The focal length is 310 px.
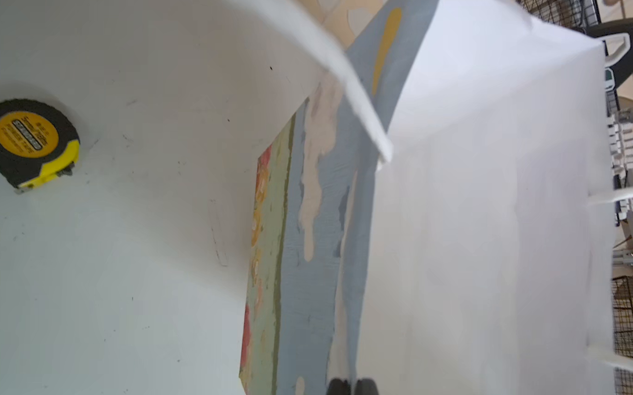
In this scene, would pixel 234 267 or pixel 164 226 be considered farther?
pixel 234 267

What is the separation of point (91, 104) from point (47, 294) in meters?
0.203

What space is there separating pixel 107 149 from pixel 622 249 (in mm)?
1119

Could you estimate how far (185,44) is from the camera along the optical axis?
0.491 meters

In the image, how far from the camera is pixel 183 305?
410mm

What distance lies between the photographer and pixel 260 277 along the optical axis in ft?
0.651

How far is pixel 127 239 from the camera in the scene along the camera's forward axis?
1.284 ft

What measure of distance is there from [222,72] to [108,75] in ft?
0.490

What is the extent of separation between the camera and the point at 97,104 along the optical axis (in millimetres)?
407

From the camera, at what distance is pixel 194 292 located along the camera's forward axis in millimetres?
421

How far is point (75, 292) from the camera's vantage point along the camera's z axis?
0.354m

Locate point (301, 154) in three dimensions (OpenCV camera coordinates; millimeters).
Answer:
(-7, -20, 165)

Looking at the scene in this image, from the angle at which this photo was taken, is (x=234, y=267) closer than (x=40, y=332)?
No

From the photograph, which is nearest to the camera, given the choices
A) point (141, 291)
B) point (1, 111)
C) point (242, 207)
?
point (1, 111)

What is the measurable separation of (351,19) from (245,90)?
25.2 centimetres

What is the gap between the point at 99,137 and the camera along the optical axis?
400 mm

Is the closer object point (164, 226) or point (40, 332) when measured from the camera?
point (40, 332)

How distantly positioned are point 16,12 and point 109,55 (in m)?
0.078

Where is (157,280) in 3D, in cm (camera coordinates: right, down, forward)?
(-19.2, 9.8, 40.0)

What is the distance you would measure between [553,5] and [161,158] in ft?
1.961

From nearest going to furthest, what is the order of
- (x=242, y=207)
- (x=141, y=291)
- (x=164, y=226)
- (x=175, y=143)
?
(x=141, y=291) < (x=164, y=226) < (x=175, y=143) < (x=242, y=207)

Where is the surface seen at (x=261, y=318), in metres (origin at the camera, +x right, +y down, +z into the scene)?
(-0.031, 0.067, 0.179)

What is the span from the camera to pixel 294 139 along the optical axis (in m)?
0.181
